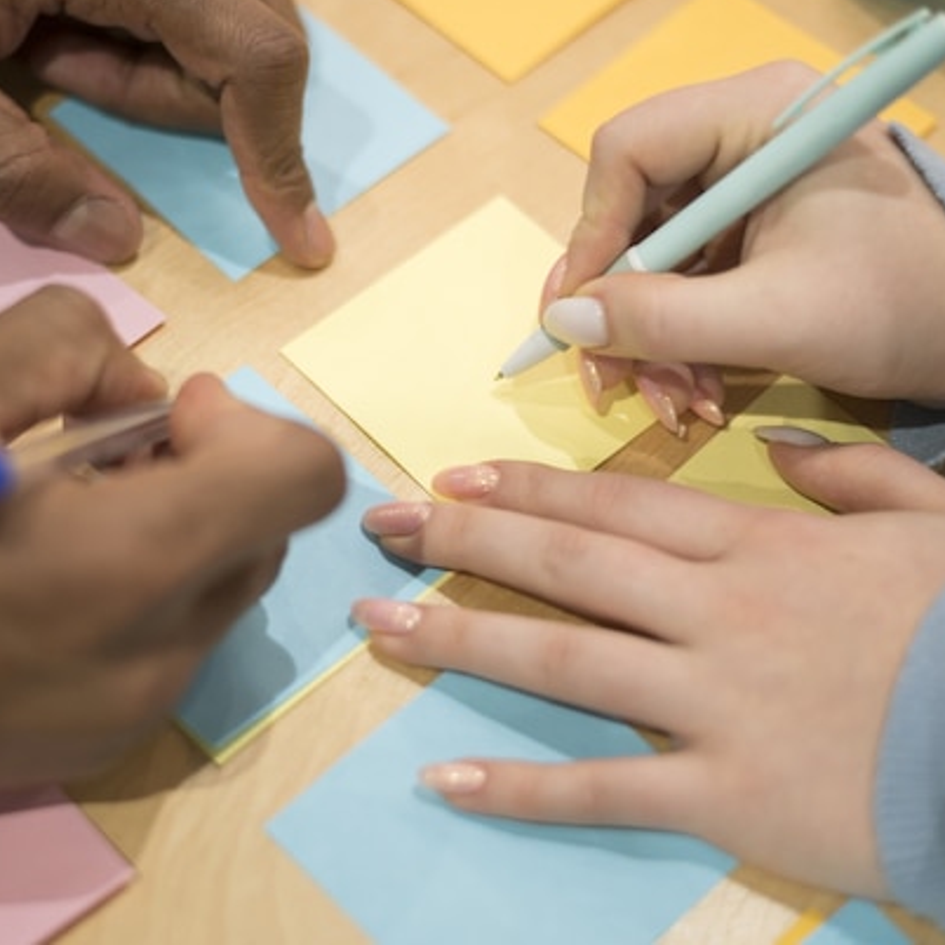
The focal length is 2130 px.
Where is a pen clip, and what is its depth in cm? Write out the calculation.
Position in the image: (852, 62)
Edge pixels: (774, 123), (927, 8)
Apparent span = sqrt((927 - 774)^2 + (123 - 8)^2) = 191 px
Actual span ≈ 4.0 cm
Distance from the camera = focal length * actual span / apparent span = 2130 * 4.0 / 191 = 44.6 cm
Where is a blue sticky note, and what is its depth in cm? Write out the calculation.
Position in the image: (208, 170)
Edge pixels: (132, 184), (429, 114)
Apparent span = sqrt((429 - 132)^2 + (184 - 114)^2) = 305 px
Actual span ≈ 7.7 cm
Distance from the camera = focal length * actual span / apparent span = 2130 * 7.7 / 305 = 53.8 cm
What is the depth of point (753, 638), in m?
0.449
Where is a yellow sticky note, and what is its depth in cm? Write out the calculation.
Position in the image: (696, 57)
Edge pixels: (541, 123), (922, 109)
Apparent span = sqrt((922 - 541)^2 + (123 - 109)^2) = 381 px
Actual span ≈ 9.9 cm
Distance from the camera = focal length * actual span / apparent span = 2130 * 9.9 / 381 = 55.3 cm
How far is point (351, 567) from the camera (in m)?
0.477
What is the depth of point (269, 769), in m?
0.456
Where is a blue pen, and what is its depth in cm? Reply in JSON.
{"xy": [786, 151], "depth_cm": 46.0}
